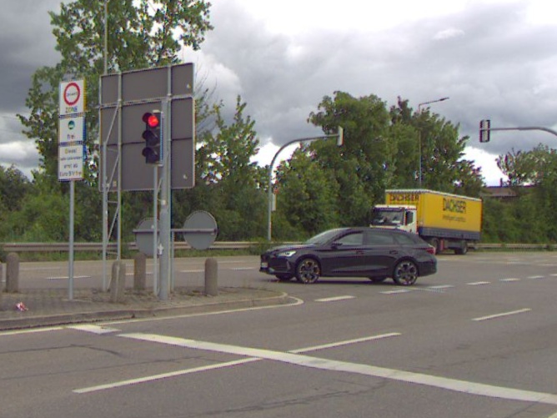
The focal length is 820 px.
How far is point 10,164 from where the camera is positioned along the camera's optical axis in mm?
53413

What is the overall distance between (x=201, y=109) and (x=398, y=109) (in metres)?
27.8

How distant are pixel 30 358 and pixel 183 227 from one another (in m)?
8.42

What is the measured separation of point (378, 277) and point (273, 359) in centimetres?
1434

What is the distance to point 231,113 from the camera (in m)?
48.1

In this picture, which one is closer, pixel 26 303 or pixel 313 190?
pixel 26 303

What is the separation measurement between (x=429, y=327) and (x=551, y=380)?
4.01 meters

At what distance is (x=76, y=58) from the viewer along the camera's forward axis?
35.9 meters

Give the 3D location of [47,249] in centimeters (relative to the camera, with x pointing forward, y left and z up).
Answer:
(2996, 859, -147)

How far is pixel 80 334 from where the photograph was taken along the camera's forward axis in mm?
9830

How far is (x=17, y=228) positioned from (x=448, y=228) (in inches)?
1431

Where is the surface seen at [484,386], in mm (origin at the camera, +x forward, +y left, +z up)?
(8252, -1834, -1579)

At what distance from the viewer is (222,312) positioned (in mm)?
13209

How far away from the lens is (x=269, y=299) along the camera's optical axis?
15.8 m

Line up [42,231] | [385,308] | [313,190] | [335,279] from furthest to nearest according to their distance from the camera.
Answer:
[313,190] → [42,231] → [335,279] → [385,308]

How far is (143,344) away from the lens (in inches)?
378

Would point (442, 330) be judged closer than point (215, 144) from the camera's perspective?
Yes

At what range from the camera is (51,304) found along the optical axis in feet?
39.0

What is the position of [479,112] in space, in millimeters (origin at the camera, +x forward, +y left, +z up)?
(43026, -9265, 4461)

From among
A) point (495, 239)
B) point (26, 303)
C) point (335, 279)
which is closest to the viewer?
point (26, 303)

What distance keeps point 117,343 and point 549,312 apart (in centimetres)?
922

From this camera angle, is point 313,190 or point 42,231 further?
point 313,190

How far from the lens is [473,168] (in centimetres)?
7816
